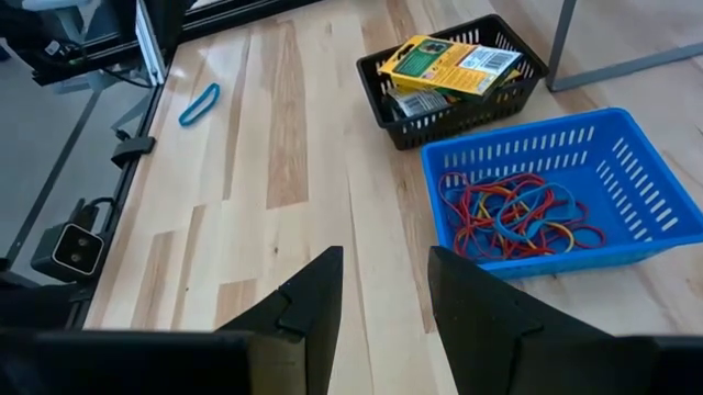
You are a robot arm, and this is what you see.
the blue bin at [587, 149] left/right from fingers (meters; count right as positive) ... 0.18
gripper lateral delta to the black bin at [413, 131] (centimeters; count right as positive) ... 5
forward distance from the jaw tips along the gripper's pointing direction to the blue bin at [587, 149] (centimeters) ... 19
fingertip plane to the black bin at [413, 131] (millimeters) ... 242
